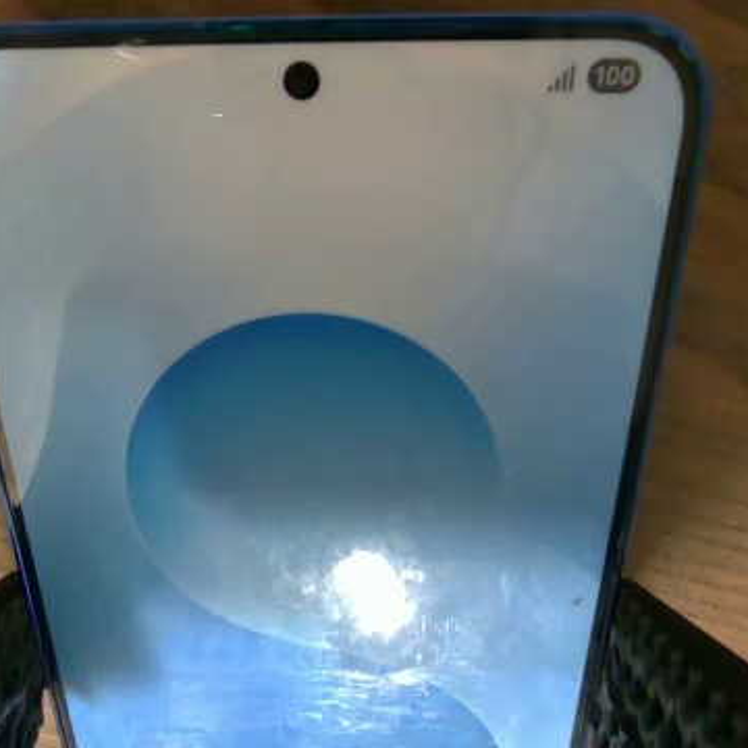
(1) Could you estimate how far the phone located at <314, 227> is from the fingertips of the gripper?
(1) 6 centimetres
(2) 8 centimetres
(3) 4 centimetres
Solution: 1
